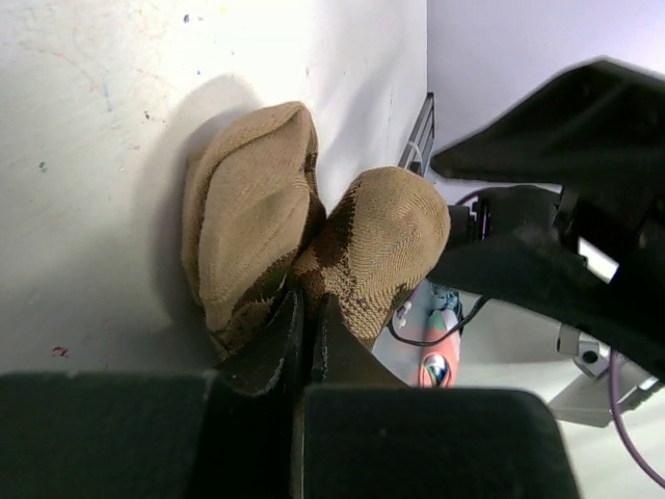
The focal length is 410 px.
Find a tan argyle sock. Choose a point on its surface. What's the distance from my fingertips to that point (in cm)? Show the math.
Where the fingertips would meet: pixel (314, 300), depth ≈ 14.9 cm
Tan argyle sock: pixel (381, 239), depth ≈ 14.6 cm
Ahead = object depth - fingertip depth = 14.6 - 14.9 = -0.3 cm
Right of the fingertips ≈ 2.4 cm
Down from the fingertips ≈ -2.2 cm
Straight-line distance = sqrt(ahead^2 + right^2 + down^2) = sqrt((-0.3)^2 + 2.4^2 + (-2.2)^2) = 3.3 cm
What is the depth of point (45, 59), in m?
0.07
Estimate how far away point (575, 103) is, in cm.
17.0
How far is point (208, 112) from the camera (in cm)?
11.9
